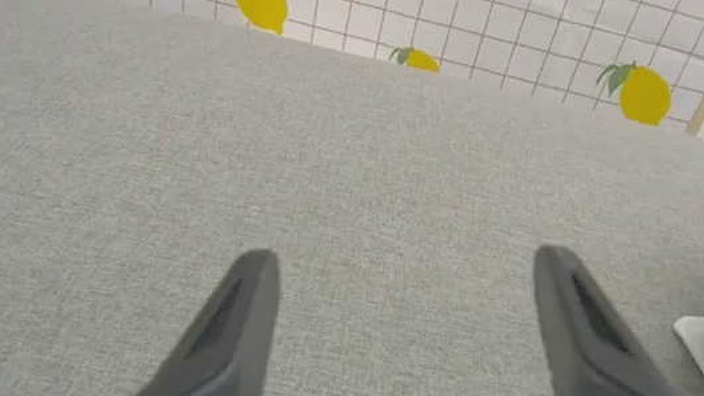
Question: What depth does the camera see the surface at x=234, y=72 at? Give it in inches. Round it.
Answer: 16

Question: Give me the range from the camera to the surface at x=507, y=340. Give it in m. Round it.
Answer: 0.24

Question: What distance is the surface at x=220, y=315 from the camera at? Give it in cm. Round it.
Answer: 9

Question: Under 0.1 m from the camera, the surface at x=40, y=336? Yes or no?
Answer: no

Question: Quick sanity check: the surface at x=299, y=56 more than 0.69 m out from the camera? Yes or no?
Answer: no

